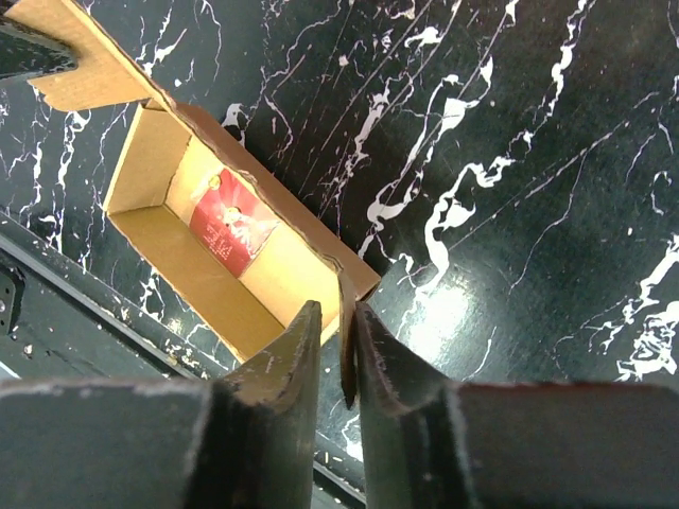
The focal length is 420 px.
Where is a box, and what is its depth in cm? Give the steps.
Pixel: (177, 148)
Opposite edges: (118, 228), (218, 123)
Span in pixels = √((218 − 118)² + (228 − 123)²) = 145 px
True span ≈ 10.6 cm
Distance from the camera = focal length × true span ÷ span in pixels = 420 × 10.6 ÷ 145 = 30.7 cm
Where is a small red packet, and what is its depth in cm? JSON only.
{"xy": [231, 222], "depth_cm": 31.1}
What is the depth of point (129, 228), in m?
0.30
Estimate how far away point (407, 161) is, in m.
0.27
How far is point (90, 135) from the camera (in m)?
0.36
